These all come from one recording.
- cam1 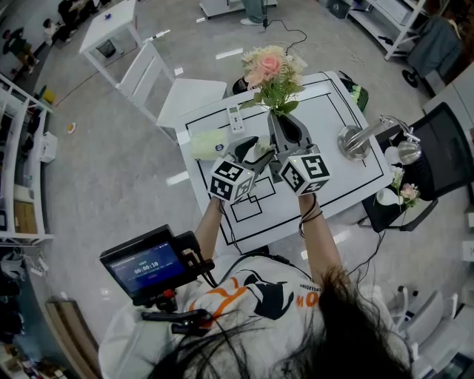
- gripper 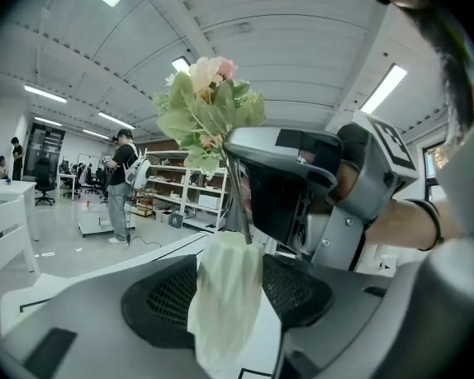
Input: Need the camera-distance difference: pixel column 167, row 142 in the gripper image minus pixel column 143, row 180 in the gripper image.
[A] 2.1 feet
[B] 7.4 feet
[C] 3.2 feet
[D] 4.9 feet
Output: [B] 7.4 feet
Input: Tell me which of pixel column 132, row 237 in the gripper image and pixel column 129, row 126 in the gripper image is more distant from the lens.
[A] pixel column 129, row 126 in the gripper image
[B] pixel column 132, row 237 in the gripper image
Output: [A] pixel column 129, row 126 in the gripper image
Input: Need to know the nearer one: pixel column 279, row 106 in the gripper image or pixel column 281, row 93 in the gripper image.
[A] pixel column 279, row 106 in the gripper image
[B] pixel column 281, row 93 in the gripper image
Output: [B] pixel column 281, row 93 in the gripper image
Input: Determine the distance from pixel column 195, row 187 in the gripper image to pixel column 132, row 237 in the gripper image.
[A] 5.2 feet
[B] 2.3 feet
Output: [A] 5.2 feet
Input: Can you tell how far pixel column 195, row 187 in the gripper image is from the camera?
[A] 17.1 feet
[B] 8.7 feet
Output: [B] 8.7 feet
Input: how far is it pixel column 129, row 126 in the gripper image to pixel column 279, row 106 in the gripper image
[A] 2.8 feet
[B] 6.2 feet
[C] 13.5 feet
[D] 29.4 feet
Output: [C] 13.5 feet
